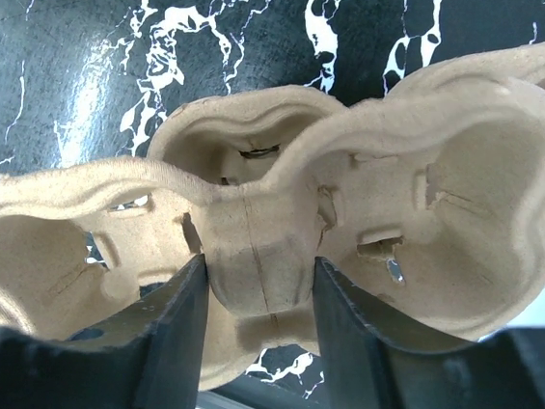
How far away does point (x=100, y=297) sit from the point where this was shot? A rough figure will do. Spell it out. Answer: six inches
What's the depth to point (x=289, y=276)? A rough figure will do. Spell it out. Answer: five inches
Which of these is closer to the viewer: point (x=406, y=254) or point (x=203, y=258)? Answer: point (x=203, y=258)
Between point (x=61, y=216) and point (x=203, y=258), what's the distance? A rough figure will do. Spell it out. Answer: two inches
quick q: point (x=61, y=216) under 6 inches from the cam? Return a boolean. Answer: true
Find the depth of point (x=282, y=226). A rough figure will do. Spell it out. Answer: five inches
